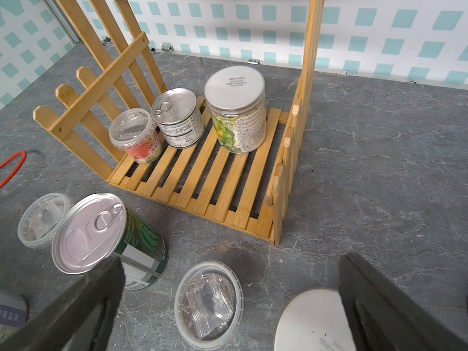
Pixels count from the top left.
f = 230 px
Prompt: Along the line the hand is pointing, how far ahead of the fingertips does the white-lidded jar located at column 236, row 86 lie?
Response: Counting only the direction the gripper points, the white-lidded jar located at column 236, row 86 is ahead of the jaw tips by 26.0 cm.

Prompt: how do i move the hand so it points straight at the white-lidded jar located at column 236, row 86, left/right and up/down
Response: To center the white-lidded jar located at column 236, row 86 on the tool axis, the gripper moves 0.6 cm right and 1.1 cm up.

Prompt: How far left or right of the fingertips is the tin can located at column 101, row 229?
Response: The left/right displacement of the tin can located at column 101, row 229 relative to the tool tip is 13.2 cm left.

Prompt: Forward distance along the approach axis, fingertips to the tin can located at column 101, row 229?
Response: Depth-wise, along the approach, the tin can located at column 101, row 229 lies in front of the fingers by 10.9 cm.

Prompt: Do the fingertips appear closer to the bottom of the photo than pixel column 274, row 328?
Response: No.

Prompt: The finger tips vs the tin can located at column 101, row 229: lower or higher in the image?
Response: The finger tips are lower in the image.

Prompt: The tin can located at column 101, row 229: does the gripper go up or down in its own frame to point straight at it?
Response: In the gripper's frame, the vertical direction toward the tin can located at column 101, row 229 is down.

